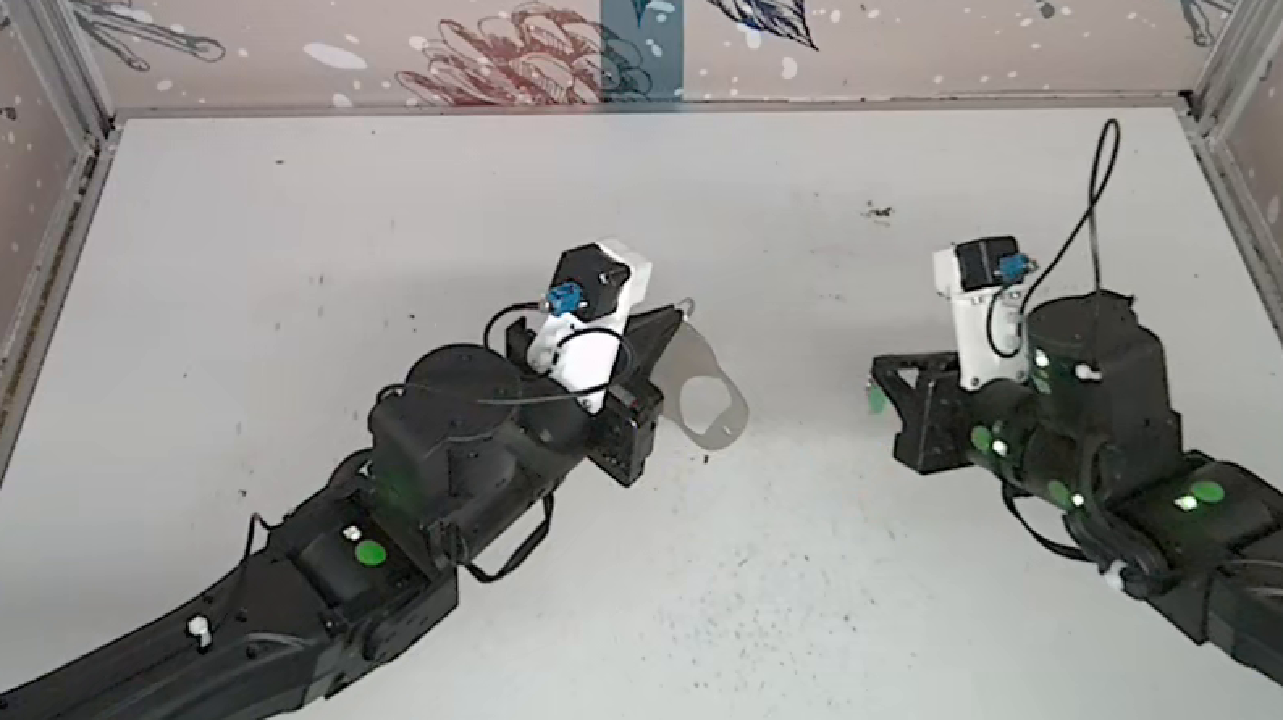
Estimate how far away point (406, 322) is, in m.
1.084
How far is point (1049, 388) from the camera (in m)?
0.640
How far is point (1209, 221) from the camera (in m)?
1.151
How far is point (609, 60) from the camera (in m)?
1.261
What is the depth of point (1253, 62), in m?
1.211
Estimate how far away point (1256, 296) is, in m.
1.094
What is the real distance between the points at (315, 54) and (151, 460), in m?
0.469
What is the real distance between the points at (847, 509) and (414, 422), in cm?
51.3
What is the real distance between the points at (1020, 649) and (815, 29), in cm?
63.6
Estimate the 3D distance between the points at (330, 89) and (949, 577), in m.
0.791
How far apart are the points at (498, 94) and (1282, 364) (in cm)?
80.2
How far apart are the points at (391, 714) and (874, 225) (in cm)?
62.6
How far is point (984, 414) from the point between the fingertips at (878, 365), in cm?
12.3
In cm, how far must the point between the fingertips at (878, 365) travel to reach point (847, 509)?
18.5
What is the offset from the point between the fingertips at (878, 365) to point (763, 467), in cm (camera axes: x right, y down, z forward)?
-5.9, 10.5, 15.1
